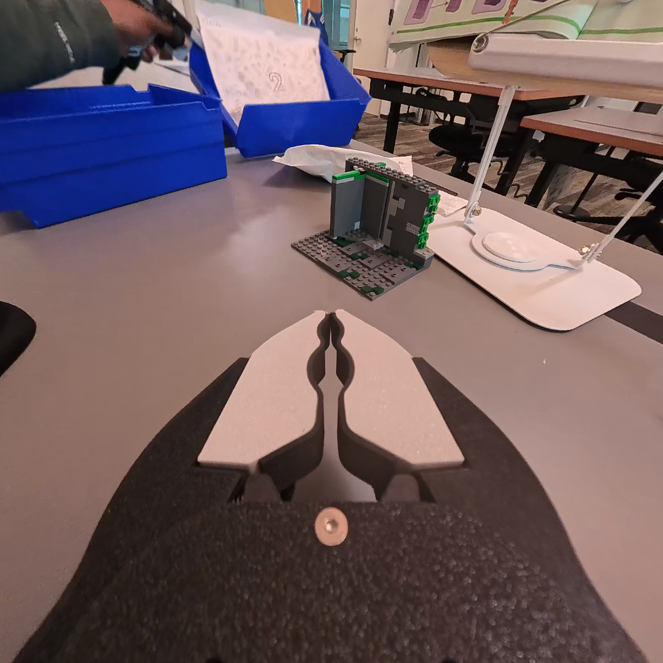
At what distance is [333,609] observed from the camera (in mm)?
41

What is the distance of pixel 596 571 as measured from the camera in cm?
13.1

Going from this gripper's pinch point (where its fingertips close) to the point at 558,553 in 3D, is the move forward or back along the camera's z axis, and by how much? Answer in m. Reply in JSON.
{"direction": "back", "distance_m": 0.095}

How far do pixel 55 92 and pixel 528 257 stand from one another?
68.9 cm

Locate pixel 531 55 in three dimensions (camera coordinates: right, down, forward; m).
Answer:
(0.156, -0.215, 0.216)

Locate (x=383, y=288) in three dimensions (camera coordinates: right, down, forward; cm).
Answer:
(5.0, -4.1, 26.9)

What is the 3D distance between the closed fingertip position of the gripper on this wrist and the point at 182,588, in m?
0.115

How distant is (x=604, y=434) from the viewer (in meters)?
0.179

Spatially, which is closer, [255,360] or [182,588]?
[182,588]

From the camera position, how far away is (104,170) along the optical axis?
343 millimetres

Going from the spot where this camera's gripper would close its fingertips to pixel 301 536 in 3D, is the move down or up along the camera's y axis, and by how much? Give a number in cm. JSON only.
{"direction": "down", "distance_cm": 4.4}

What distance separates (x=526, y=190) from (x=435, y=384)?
3.292m

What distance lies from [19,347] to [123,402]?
0.100 metres

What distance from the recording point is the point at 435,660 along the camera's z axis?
0.036m

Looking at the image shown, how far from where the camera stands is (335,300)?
262mm

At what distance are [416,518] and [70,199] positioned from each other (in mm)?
474

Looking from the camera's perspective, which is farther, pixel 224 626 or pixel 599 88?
pixel 599 88

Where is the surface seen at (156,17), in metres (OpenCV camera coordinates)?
(-0.277, -0.498, 0.441)

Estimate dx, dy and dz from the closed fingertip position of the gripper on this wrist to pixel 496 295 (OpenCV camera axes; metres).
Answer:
(0.159, -0.026, 0.125)

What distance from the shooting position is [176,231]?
0.339 metres

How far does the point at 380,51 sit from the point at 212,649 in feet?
19.613

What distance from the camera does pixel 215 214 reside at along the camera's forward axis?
0.374 metres

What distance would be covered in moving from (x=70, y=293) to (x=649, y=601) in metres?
0.430

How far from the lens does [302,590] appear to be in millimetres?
42

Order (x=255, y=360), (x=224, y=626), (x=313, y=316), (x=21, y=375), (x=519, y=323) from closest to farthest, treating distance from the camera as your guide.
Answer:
1. (x=224, y=626)
2. (x=255, y=360)
3. (x=313, y=316)
4. (x=21, y=375)
5. (x=519, y=323)

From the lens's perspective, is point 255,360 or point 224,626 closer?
point 224,626

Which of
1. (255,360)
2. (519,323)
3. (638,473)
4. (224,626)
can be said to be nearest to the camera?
(224,626)
